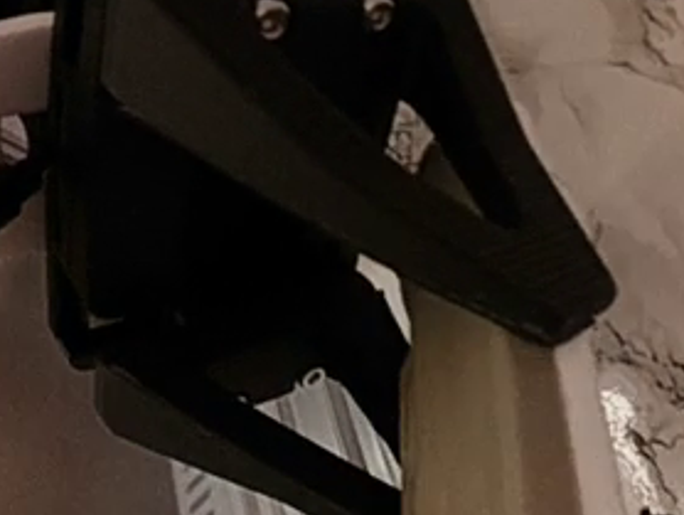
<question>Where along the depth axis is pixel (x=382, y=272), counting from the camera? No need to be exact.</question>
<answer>32 cm</answer>
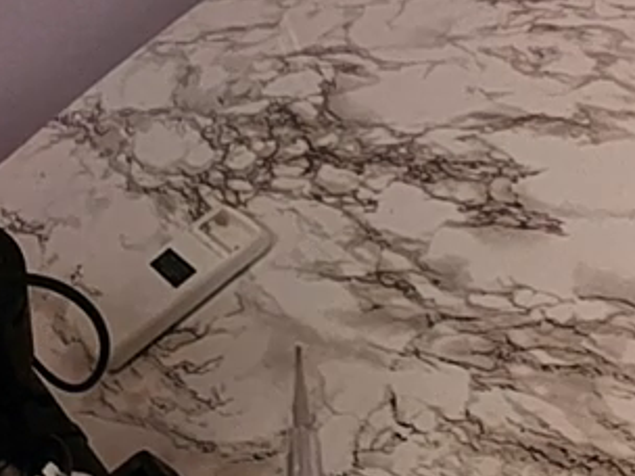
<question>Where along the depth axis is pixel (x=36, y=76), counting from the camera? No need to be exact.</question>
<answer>78 cm</answer>
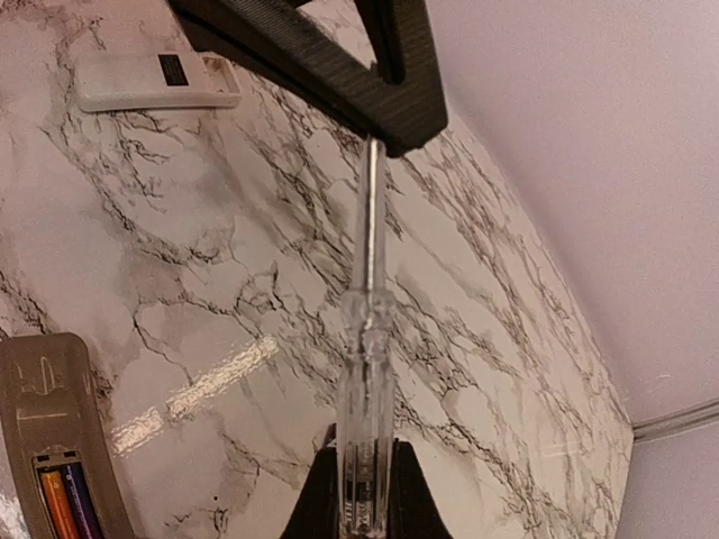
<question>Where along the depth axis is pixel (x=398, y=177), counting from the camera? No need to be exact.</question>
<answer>39 cm</answer>
